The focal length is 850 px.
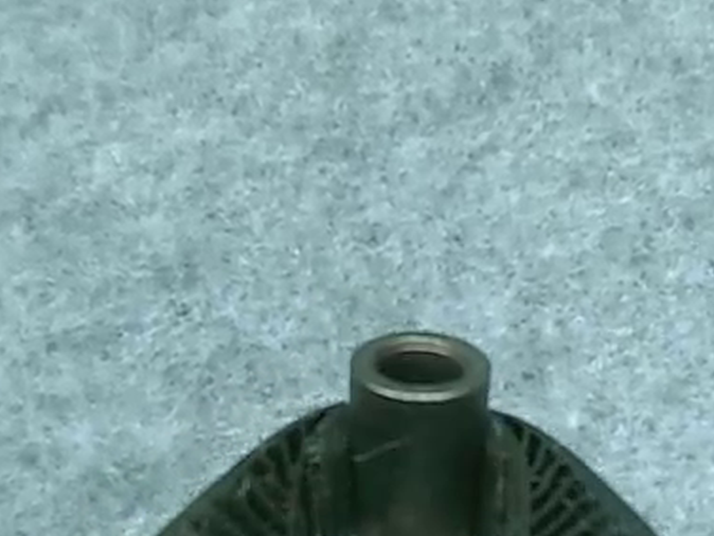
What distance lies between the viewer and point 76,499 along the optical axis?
16.9cm

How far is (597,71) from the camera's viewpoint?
6.14 inches

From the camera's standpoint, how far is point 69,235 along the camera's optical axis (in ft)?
0.547

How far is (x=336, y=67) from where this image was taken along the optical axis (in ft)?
0.527

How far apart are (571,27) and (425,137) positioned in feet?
0.112

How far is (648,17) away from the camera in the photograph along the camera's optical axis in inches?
6.08

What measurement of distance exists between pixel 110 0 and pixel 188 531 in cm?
10.5

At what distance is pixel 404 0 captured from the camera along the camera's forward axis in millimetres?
159

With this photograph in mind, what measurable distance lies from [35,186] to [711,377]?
0.131m

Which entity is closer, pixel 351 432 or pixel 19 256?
pixel 351 432

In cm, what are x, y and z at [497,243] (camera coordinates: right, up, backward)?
(2.6, 0.5, -15.9)

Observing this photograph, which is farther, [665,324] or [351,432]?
[665,324]

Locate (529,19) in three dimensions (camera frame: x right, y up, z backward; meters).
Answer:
(0.032, 0.046, -0.157)

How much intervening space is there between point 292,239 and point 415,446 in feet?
0.203

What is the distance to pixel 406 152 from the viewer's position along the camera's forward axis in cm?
16.0

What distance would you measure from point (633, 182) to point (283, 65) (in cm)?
6.9

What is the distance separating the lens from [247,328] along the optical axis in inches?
6.48

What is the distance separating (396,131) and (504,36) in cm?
2.7

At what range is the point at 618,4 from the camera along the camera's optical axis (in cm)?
15.5

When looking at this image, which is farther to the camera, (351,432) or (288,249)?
(288,249)

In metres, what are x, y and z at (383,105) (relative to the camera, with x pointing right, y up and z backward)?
(0.005, 0.030, -0.160)
